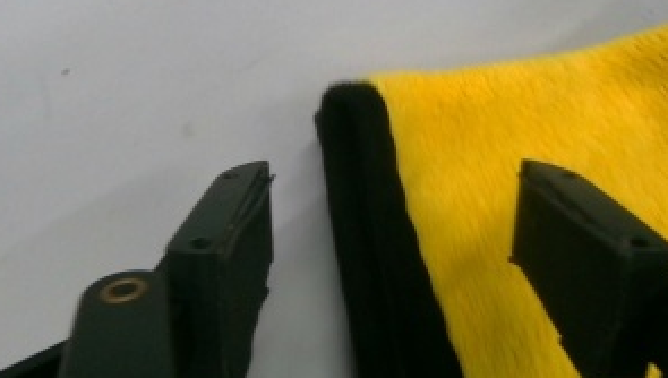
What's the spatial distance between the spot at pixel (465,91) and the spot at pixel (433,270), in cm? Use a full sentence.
The actual distance between the spot at pixel (465,91) and the spot at pixel (433,270) is close to 5.6 centimeters.
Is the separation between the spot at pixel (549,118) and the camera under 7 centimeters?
no
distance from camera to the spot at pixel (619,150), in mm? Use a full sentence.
The camera is separated from the spot at pixel (619,150) by 141 millimeters.
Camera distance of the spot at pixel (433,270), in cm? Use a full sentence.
In this image, the depth of the spot at pixel (433,270) is roughly 11.4 centimeters.
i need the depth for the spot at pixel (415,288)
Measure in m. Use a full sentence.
Seen from the camera, the spot at pixel (415,288) lies at a depth of 0.111 meters.
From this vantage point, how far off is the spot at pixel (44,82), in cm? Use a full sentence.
Along the camera's viewing axis, the spot at pixel (44,82) is 14.5 centimeters out.
